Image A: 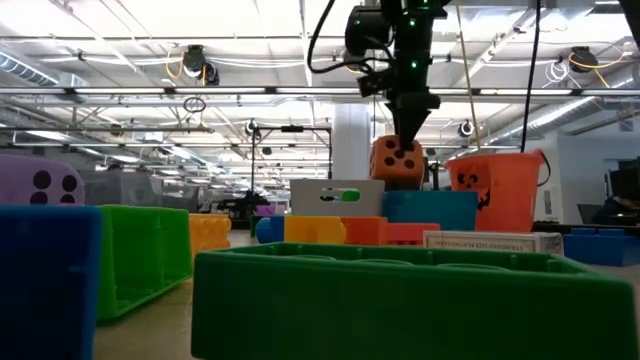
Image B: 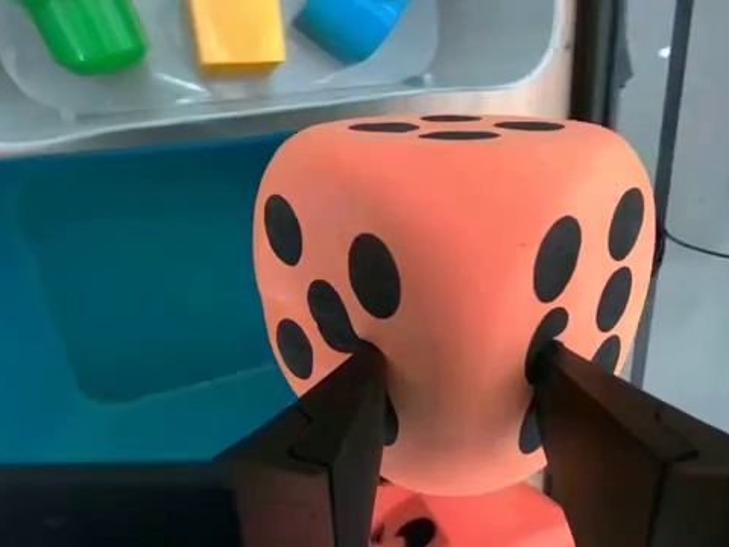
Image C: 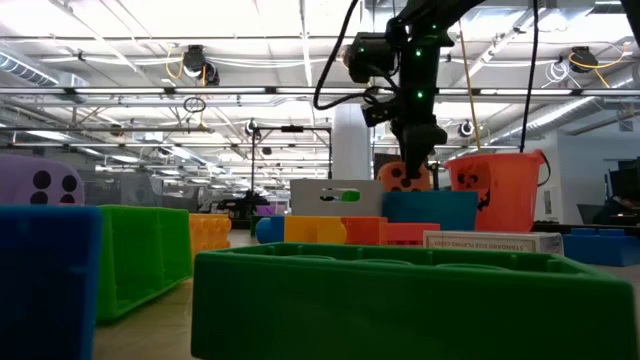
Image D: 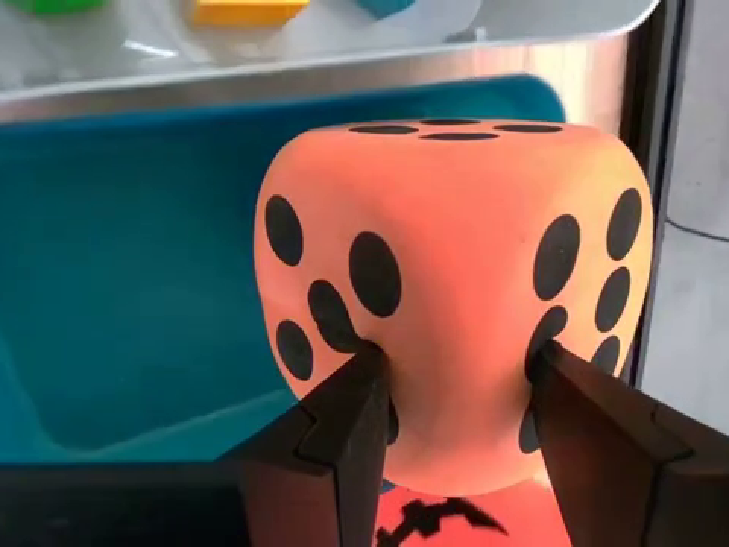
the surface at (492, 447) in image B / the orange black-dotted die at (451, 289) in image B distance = 3.5 centimetres
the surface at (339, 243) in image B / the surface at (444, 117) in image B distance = 5.0 centimetres
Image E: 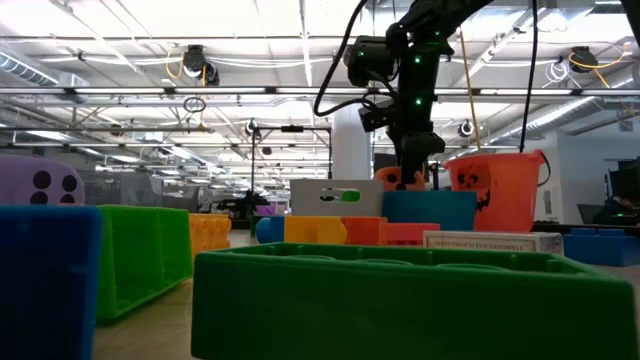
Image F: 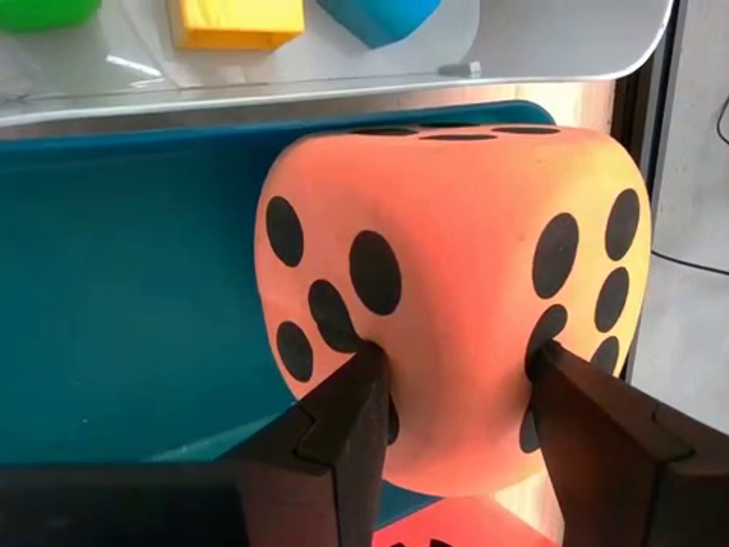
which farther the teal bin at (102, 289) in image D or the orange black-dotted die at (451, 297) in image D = The teal bin
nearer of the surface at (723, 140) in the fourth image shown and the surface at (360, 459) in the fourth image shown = The surface at (360, 459) in the fourth image shown
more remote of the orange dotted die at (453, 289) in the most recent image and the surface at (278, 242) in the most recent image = The surface at (278, 242) in the most recent image
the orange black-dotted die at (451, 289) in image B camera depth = 8.3 centimetres
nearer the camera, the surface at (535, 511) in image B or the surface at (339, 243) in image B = The surface at (339, 243) in image B
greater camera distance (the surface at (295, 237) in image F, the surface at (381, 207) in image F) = The surface at (295, 237) in image F
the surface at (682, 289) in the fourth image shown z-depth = 156.6 centimetres
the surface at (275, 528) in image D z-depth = 4.3 centimetres
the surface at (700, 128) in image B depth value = 136.5 centimetres
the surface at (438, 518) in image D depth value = 18.9 centimetres
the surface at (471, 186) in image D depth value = 8.4 centimetres
